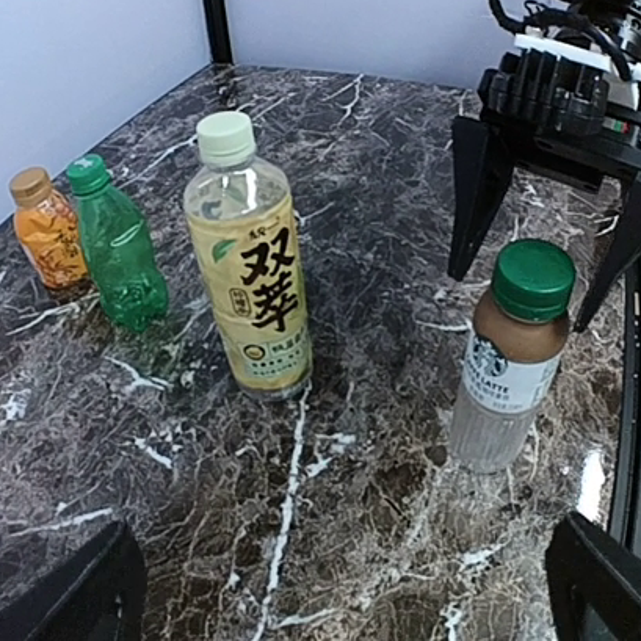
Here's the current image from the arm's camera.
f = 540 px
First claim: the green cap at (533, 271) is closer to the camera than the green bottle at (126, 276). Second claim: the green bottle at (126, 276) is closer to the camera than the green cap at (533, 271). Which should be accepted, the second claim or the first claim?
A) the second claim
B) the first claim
B
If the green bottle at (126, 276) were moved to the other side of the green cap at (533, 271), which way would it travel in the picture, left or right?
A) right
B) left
A
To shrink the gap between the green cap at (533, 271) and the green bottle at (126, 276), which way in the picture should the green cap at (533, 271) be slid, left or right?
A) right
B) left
B
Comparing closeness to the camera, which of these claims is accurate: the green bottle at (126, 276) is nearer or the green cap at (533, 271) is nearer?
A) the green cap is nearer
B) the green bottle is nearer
A
